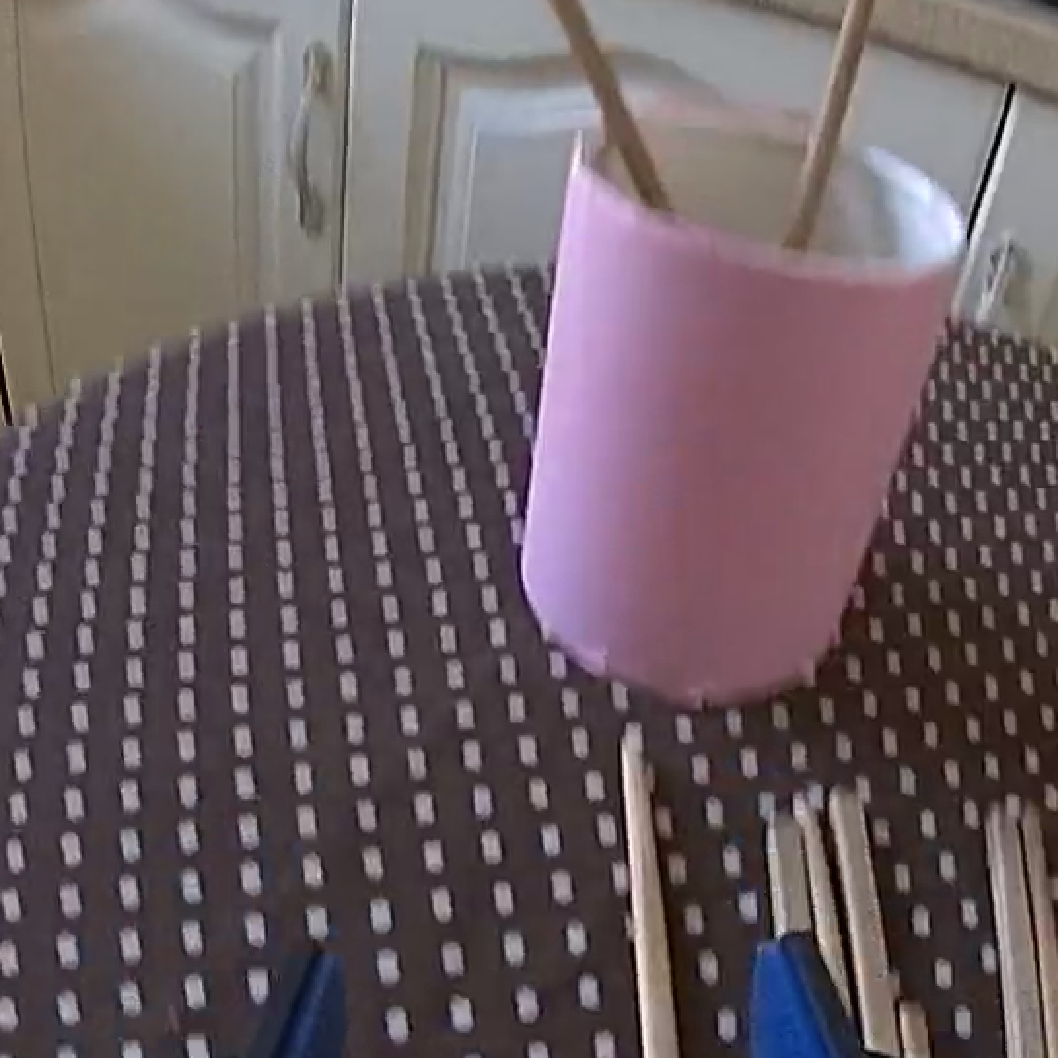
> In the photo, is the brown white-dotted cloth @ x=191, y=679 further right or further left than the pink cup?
left
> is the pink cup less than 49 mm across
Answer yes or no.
No.
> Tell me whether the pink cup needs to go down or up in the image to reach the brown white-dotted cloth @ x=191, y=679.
down
